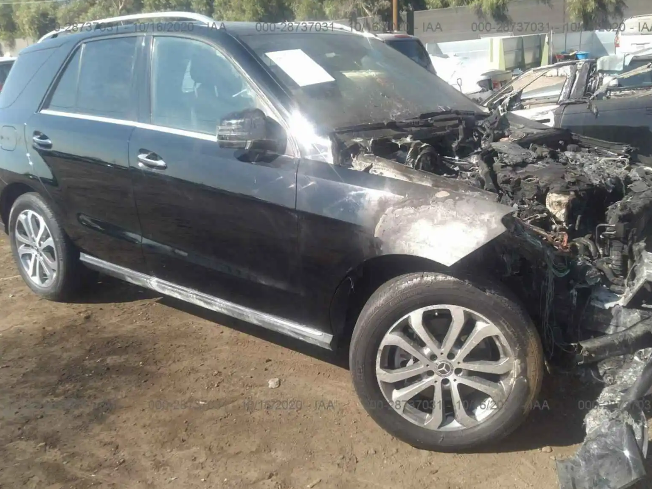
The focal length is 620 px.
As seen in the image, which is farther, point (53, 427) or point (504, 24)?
point (504, 24)

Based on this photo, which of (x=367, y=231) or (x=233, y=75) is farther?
(x=233, y=75)

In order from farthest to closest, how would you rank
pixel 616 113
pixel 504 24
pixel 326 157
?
pixel 504 24 → pixel 616 113 → pixel 326 157

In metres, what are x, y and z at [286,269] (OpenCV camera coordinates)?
(-0.19, 0.12, 3.06)

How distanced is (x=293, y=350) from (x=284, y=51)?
5.76 ft

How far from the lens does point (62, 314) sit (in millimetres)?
4507

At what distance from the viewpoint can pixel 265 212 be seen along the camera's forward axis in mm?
3050

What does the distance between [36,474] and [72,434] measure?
30cm

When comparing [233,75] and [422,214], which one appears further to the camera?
[233,75]

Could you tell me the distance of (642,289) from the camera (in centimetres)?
254

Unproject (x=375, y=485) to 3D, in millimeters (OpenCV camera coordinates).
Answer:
(216, 1038, 2657)

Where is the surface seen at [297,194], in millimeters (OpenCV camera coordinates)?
(-132, -237, 2939)

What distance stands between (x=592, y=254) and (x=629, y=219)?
0.24 metres

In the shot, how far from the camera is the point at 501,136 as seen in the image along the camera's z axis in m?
3.64

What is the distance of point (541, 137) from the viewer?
3.54 metres

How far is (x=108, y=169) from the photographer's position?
147 inches

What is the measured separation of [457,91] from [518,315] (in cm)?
212

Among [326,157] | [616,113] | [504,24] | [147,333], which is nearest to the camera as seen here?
[326,157]

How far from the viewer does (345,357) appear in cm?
371

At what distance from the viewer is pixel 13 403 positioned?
342cm

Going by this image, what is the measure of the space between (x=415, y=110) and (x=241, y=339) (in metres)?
1.78

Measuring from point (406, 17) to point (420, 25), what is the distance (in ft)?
3.19

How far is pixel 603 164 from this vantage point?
3.30m
